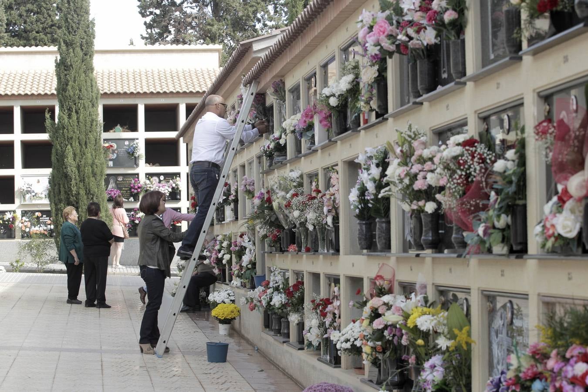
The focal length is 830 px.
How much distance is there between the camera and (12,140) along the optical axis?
24484mm

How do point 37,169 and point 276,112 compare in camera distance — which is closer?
point 276,112

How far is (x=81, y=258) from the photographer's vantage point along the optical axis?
12523 millimetres

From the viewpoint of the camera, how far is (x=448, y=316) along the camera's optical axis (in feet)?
13.2

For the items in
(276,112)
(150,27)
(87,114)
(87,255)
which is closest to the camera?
(276,112)

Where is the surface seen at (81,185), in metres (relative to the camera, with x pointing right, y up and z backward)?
(-5.92, 0.29, -23.28)

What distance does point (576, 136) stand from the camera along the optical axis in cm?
287

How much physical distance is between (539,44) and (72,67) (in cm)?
2178

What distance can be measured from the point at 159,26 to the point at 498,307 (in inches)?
1375

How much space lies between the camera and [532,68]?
344cm

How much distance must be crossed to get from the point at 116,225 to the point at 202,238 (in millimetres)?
10632

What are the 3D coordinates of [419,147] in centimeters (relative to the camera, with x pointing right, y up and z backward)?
(65, 25, -433)

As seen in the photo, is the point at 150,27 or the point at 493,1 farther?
the point at 150,27

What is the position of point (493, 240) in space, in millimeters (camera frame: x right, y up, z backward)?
(849, -190, -3555)

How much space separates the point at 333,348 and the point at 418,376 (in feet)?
5.91

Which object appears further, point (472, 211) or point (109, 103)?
point (109, 103)

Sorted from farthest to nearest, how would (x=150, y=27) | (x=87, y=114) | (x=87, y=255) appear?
1. (x=150, y=27)
2. (x=87, y=114)
3. (x=87, y=255)

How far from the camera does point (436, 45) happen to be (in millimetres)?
4406

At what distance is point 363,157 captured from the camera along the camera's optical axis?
5230 mm

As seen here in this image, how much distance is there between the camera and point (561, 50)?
3195 mm

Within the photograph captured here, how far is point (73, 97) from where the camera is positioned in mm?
23469

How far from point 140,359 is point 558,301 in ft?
17.9

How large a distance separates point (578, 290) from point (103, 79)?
2416cm
